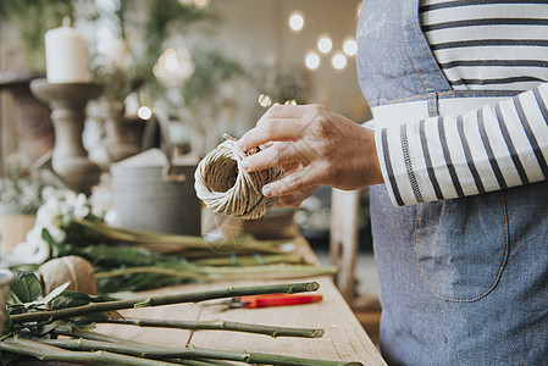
Q1. The pillar candle nearer to the lens than the scissors? (yes/no)
A1. no

Q2. whether the ball of twine at x=233, y=183 is farther from the viewer than the bouquet of flowers at x=148, y=250
(yes/no)
A2. no

Q3. From where this photo was taken, how far away is the spot at x=521, y=120? Report lengths in metres.
A3. 0.860 m

Q4. Tell me how far into the scene the wooden candlestick holder at x=70, y=131 sits, measured from the camera. Report lengths in metres.
A4. 1.647 m

Q5. In three-dimensional space, how far apart are the spot at x=507, y=209 and the green stem at x=161, y=301? Report lengths in metres.
A5. 0.440 m

